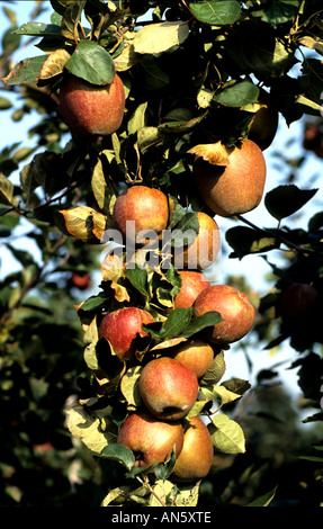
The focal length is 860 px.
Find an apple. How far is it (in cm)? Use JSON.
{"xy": [232, 180], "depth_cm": 88.6}
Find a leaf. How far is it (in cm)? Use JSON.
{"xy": [160, 37], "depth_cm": 86.6}
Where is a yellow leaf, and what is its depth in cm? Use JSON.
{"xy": [212, 153], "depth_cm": 86.0}
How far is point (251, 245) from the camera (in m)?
1.08
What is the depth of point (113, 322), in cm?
83.3
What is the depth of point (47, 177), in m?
1.11
